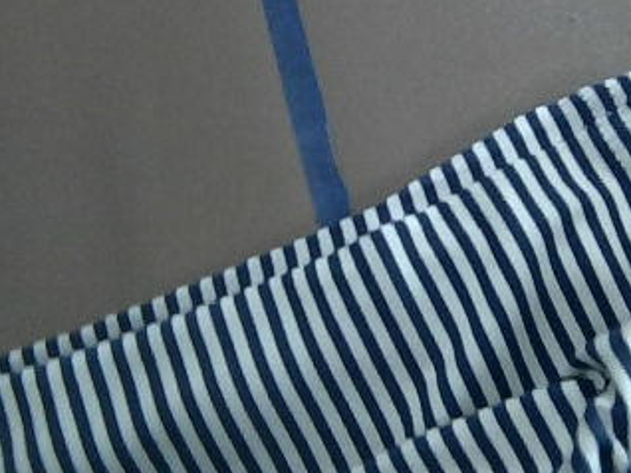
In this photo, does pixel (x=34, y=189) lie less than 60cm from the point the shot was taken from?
yes
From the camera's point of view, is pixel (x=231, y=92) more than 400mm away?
no
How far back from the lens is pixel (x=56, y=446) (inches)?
8.9in
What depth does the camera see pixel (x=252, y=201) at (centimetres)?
24.4cm
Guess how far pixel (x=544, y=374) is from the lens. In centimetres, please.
21.3cm
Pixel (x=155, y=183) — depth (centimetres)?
24.9cm
